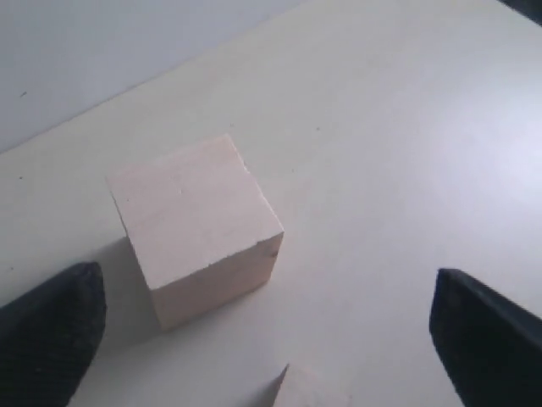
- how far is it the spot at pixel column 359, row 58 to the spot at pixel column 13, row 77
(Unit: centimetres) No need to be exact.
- About 33 cm.
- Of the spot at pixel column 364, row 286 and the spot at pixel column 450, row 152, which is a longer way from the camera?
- The spot at pixel column 450, row 152.
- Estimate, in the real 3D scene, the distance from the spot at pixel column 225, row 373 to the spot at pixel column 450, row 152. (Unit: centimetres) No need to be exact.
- About 28 cm.
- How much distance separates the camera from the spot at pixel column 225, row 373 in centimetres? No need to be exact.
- About 26 cm.
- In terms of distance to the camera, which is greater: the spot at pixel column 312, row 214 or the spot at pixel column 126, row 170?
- The spot at pixel column 312, row 214.
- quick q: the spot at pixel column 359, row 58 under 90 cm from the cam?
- Yep.
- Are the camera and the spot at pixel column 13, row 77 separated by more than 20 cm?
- Yep.
